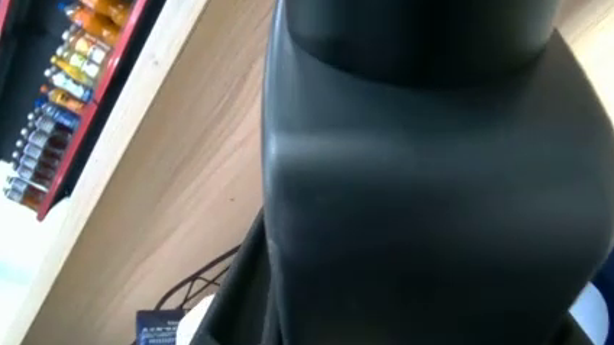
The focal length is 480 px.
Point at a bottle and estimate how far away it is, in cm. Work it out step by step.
Pixel: (86, 19)
Endpoints: (60, 3), (117, 36)
Size in pixels = sqrt((117 - 60)^2 + (36 - 3)^2) = 66 px
Real size: about 22.8 cm
Depth = focal length * real size / size in pixels = 480 * 22.8 / 66 = 165.8 cm
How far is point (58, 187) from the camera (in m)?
2.141
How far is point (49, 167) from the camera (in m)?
2.065
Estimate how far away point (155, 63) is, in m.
0.290
